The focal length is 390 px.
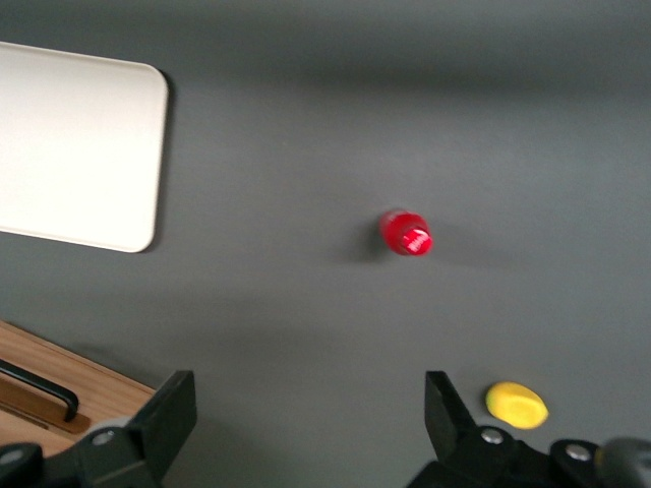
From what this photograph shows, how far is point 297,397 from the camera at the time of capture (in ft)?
1.992

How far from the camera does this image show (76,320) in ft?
1.976

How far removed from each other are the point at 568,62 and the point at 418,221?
0.338 metres

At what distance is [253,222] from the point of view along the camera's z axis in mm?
573

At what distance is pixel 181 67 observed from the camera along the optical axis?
0.547m

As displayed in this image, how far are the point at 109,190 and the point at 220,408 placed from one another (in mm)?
372

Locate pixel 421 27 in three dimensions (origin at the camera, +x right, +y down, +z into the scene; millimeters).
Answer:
(125, -295, 530)

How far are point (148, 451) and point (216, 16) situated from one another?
1.900 feet

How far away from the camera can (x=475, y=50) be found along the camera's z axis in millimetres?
531

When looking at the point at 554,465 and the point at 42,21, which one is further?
the point at 42,21

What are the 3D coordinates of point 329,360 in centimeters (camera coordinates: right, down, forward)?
(-0.2, 17.7, 59.7)

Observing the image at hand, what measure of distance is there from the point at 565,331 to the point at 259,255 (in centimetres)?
46.8

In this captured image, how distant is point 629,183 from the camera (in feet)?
1.797

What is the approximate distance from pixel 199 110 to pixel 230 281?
0.821 feet

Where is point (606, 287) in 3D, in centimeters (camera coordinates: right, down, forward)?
(40.5, 6.3, 56.8)

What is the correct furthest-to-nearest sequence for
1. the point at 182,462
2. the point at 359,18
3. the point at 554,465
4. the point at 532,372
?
the point at 182,462 > the point at 532,372 > the point at 359,18 > the point at 554,465

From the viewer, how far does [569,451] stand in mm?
88

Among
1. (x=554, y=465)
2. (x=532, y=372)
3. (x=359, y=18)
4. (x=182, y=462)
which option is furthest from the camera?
(x=182, y=462)

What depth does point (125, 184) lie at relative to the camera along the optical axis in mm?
569

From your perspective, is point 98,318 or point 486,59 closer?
point 486,59

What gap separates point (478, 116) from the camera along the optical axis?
0.542 metres

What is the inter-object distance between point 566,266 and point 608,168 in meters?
0.150

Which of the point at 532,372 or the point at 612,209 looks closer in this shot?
the point at 612,209
